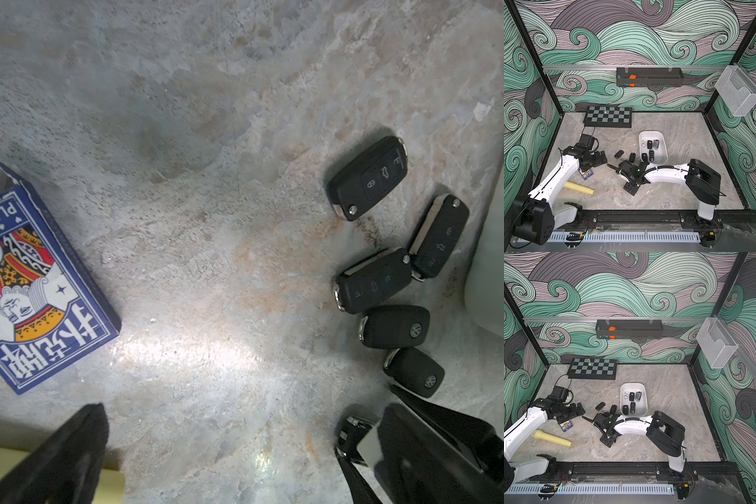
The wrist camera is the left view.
Taken left-right from the claw, the blue playing-card box @ (x=3, y=287) is located 0.12 meters left.
